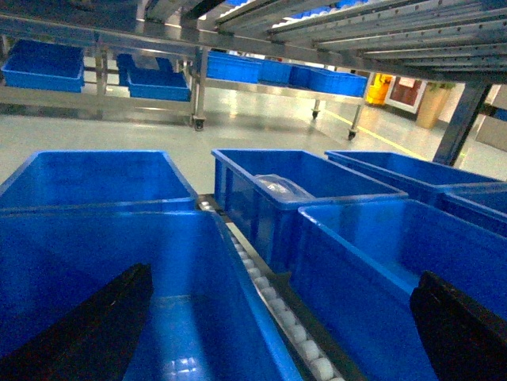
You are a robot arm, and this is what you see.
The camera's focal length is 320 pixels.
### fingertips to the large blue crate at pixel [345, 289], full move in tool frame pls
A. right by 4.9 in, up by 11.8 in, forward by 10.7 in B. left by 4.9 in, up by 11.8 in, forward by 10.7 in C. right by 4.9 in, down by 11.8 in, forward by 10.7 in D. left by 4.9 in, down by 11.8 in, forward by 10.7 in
C

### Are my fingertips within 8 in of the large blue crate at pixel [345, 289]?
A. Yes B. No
B

